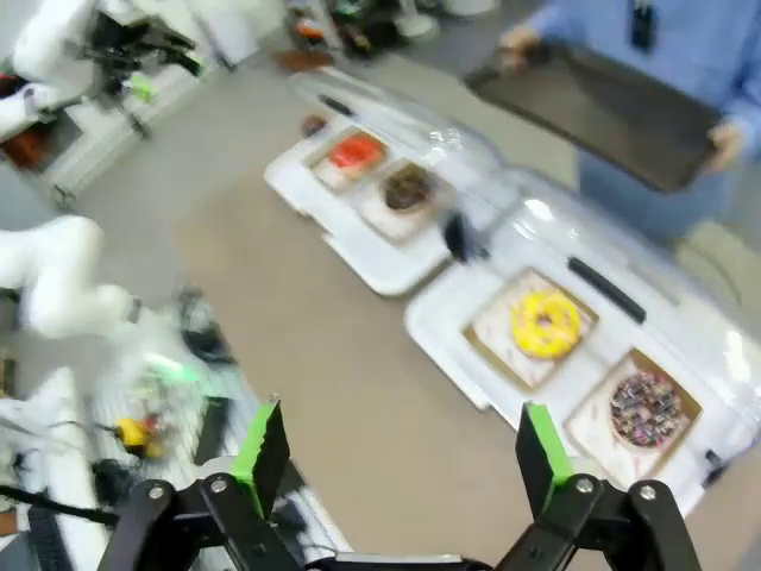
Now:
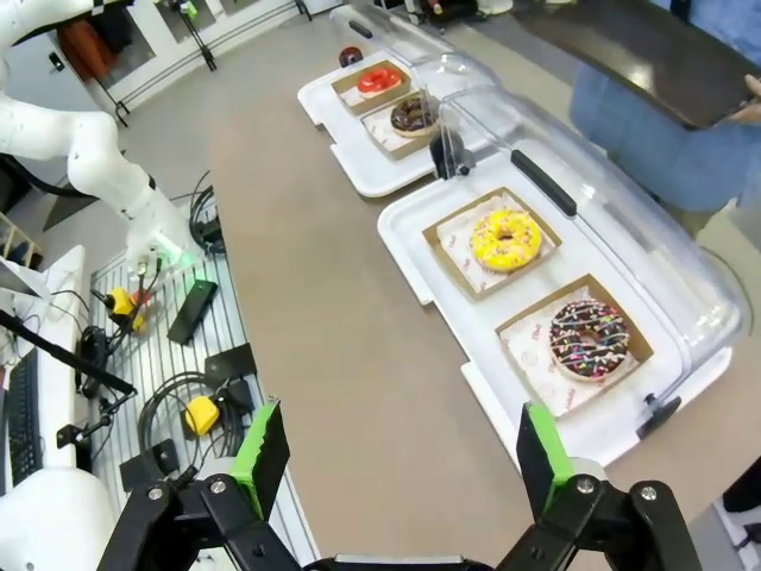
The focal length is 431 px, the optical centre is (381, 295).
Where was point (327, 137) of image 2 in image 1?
[315, 226]
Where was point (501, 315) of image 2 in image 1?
[560, 406]
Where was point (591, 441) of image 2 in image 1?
hidden
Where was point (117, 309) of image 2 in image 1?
[128, 440]
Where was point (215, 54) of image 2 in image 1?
[143, 121]
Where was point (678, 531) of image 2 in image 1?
on the gripper
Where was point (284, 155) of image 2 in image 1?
[274, 252]
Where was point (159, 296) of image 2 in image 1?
[168, 418]
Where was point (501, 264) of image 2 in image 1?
[549, 353]
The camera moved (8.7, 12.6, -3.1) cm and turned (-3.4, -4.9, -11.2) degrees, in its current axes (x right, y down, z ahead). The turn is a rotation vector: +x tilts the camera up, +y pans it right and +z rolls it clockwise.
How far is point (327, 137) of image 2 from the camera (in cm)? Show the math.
In image 1: (315, 226)
Lens distortion: too large to triangulate
Depth by eye: about 81.9 cm
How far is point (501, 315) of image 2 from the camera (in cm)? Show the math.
In image 1: (560, 406)
Lens distortion: too large to triangulate
Depth by eye: about 52.0 cm
